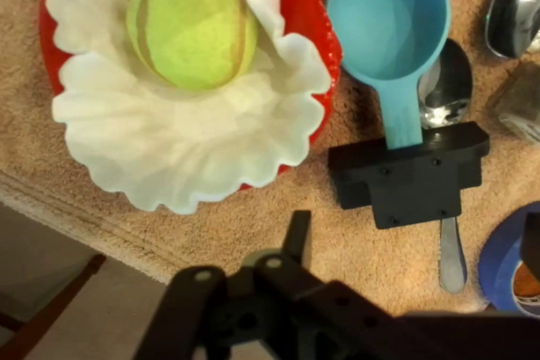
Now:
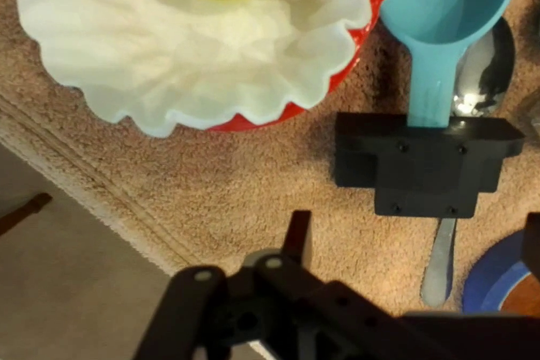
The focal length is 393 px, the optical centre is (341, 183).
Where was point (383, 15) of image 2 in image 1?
[346, 66]
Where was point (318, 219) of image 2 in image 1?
[333, 240]
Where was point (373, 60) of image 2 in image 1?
[348, 98]
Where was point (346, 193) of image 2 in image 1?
[352, 213]
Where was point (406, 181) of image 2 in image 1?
[396, 197]
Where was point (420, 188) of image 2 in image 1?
[410, 200]
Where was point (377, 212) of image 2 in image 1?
[378, 227]
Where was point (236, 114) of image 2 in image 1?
[242, 184]
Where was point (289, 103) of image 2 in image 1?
[281, 165]
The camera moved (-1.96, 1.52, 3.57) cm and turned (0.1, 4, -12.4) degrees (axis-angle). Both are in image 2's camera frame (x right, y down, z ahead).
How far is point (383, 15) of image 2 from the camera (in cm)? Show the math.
Same point in image 1: (346, 66)
Lens distortion: small
Corrected for the turn = (346, 66) rotated by (-0.1, -4, 12.4) degrees = (344, 68)
Parallax in y = 68 - 15 = 53 px
Pixels from centre = 68 - 183 = -115 px
Depth = (focal length * move down - pixels from centre * move ahead) / parallax = (393 * 1.52 - (-115) * 3.57) / 53 = (597.36 - (-410.55)) / 53 = 1007.91 / 53 = 19.0 cm
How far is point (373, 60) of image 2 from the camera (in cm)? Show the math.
Same point in image 1: (348, 98)
Lens distortion: small
Corrected for the turn = (348, 98) rotated by (-0.1, -4, 12.4) degrees = (339, 99)
Parallax in y = 99 - 60 = 39 px
Pixels from centre = 99 - 183 = -84 px
Depth = (focal length * move down - pixels from centre * move ahead) / parallax = (393 * 1.52 - (-84) * 3.57) / 39 = (597.36 - (-299.88)) / 39 = 897.24 / 39 = 23.0 cm
